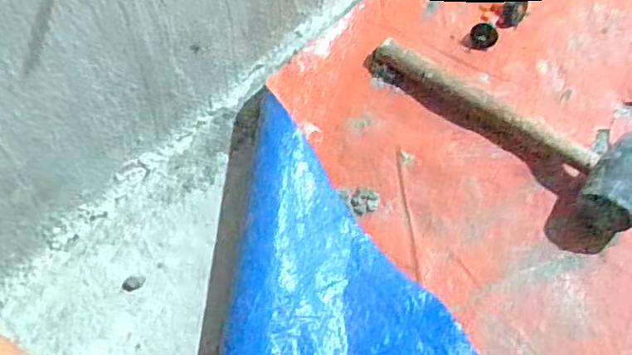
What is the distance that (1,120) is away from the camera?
19.26 inches

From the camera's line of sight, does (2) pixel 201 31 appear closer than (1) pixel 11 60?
No

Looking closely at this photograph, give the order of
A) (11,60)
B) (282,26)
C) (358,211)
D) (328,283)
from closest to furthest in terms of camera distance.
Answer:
1. (11,60)
2. (328,283)
3. (358,211)
4. (282,26)

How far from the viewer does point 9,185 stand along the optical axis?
1.760ft

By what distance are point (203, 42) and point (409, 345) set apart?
1.175 feet

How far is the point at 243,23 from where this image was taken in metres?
0.665

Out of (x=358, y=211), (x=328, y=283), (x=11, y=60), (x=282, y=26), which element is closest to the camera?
(x=11, y=60)

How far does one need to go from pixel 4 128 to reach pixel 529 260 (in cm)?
49.9

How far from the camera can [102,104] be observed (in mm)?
566

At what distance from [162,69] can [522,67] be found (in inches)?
16.90

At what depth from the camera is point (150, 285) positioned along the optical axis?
625mm

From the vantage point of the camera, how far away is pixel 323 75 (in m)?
0.738

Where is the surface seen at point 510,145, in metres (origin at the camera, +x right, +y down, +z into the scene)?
(0.214, -0.035, 0.680)

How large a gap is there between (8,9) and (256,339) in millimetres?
332

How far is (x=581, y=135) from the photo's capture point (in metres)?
0.700

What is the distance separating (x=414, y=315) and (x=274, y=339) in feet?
0.452

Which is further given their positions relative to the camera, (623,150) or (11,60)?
(623,150)

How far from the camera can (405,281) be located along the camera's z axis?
61.5 cm

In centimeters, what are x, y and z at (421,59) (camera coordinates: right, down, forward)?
(12.3, -13.7, 71.9)

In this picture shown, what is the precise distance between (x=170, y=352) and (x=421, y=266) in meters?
0.260

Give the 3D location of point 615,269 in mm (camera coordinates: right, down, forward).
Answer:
(300, 92, 619)

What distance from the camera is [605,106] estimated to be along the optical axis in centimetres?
72.4
